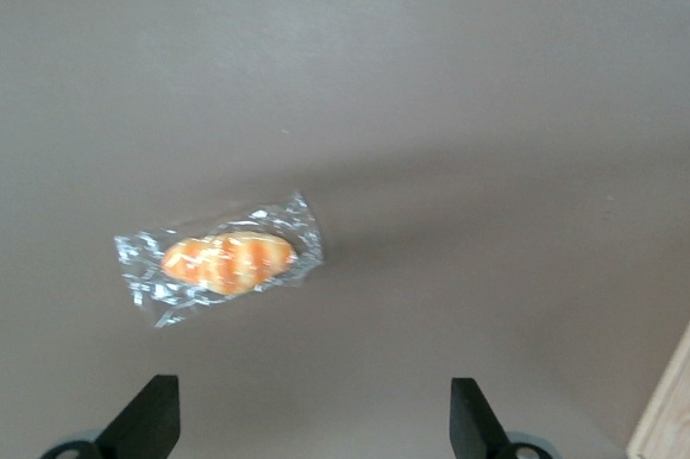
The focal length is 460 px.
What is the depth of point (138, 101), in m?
0.440
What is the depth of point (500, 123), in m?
0.464
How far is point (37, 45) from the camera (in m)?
0.423
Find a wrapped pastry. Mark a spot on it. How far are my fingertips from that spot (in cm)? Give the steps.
Where the fingertips would meet: at (311, 361), depth ≈ 16.3 cm
Wrapped pastry: at (226, 262), depth ≈ 44.7 cm
Forward = object depth - fingertip depth = 44.7 - 16.3 = 28.4 cm
Right of the fingertips ≈ -10.4 cm
Down from the fingertips ≈ -0.5 cm
Distance = √(forward² + right² + down²) = √(28.4² + (-10.4)² + (-0.5)²) = 30.2 cm
